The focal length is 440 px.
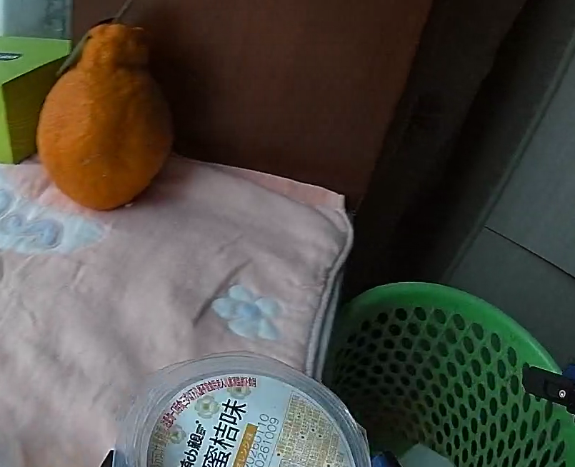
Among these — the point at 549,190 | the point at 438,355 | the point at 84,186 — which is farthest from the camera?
the point at 549,190

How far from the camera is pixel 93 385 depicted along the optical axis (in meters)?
0.213

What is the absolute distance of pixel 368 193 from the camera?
1.330 ft

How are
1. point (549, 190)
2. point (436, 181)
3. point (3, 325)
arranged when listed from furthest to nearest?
point (436, 181) > point (549, 190) > point (3, 325)

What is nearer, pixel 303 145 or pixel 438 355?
pixel 303 145

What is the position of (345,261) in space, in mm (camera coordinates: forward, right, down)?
(348, 46, 22)

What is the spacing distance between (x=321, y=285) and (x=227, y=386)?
20.4cm

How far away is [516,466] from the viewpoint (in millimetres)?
363

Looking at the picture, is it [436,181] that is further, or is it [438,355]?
[436,181]

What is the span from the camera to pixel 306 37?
0.329m

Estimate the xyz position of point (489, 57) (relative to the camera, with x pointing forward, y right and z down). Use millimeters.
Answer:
(573, 297, -279)

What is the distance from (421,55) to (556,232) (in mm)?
422

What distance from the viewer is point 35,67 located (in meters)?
0.352

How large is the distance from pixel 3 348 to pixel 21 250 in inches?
3.62

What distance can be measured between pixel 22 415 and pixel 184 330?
10.9cm

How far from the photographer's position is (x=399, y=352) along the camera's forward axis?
44.7 centimetres

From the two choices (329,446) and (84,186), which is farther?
(84,186)

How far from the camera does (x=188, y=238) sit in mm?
325

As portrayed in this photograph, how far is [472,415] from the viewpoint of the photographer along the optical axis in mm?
443

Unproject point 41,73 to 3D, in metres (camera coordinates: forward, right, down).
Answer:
(0.360, -0.226, -0.170)

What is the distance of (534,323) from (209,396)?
2.481ft

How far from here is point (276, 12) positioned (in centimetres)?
32.2

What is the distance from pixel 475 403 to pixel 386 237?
0.401 meters
